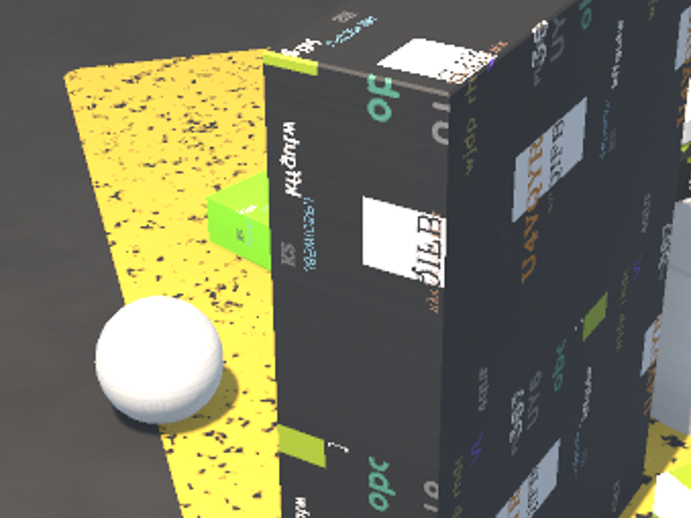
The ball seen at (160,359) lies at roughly 0.66 metres from the camera.
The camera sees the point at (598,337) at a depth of 0.54 metres.
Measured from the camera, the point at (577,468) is 0.56 metres away.
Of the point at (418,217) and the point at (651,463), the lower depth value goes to the point at (418,217).
